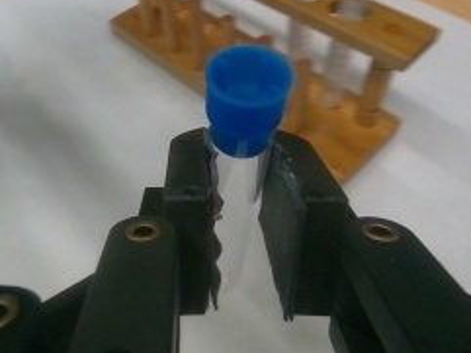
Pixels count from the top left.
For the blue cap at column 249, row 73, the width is 1.3 cm.
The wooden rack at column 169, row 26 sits 31.9 cm from the camera.
